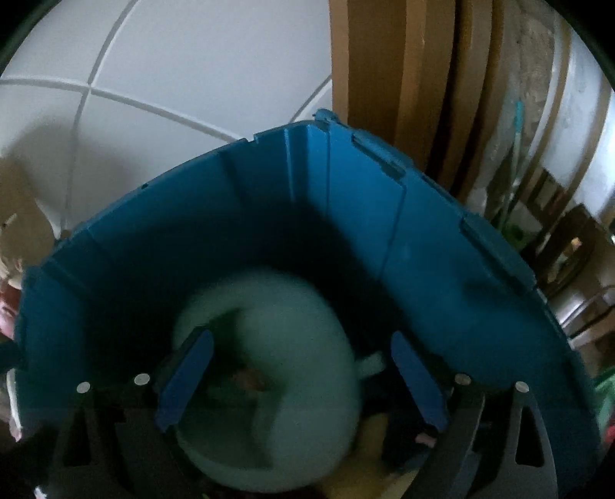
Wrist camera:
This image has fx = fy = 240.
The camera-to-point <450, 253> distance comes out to 14cm.
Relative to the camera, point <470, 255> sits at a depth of 13cm.
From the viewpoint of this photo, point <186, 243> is 25cm away.
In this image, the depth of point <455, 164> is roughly 48cm.
